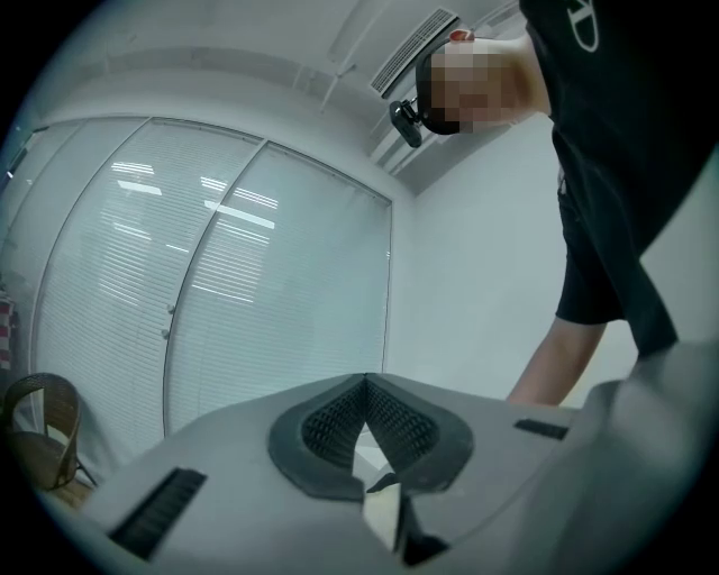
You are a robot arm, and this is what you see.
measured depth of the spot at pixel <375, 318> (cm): 100.8
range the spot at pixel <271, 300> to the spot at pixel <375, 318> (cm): 59.1
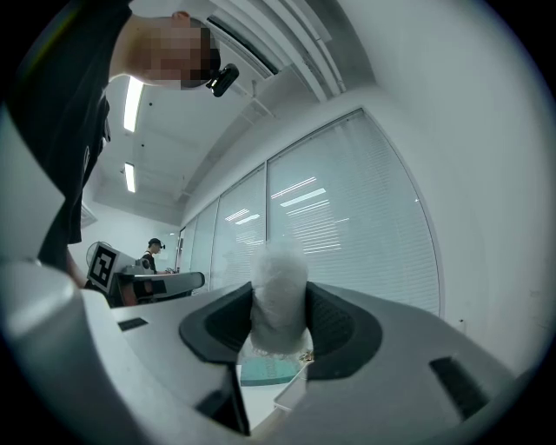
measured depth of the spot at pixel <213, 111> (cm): 163.2
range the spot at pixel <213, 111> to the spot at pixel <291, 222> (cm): 219.7
